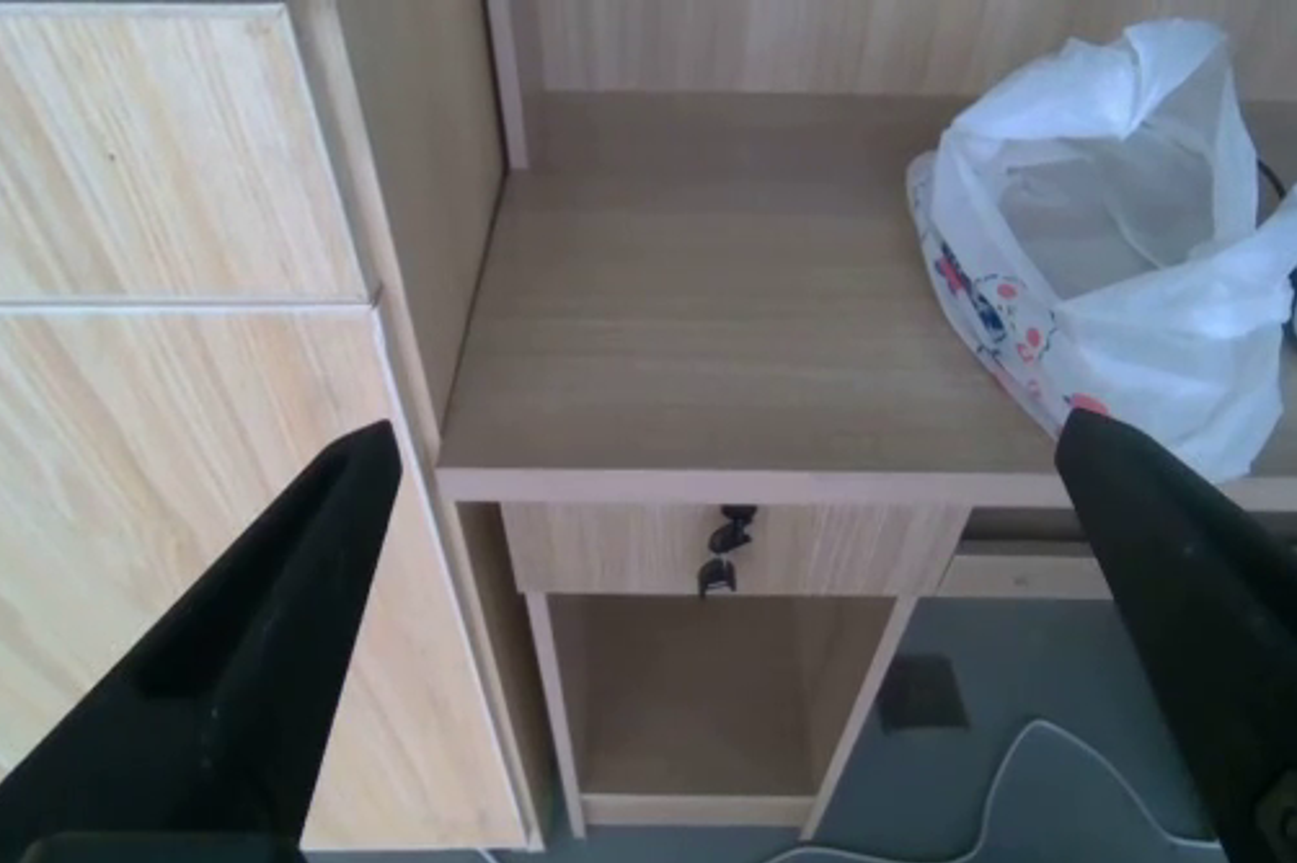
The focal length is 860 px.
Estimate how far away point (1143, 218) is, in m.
0.603
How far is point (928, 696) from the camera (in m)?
1.104
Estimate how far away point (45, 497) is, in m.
0.480
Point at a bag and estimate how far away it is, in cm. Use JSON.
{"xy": [1096, 220], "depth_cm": 61.3}
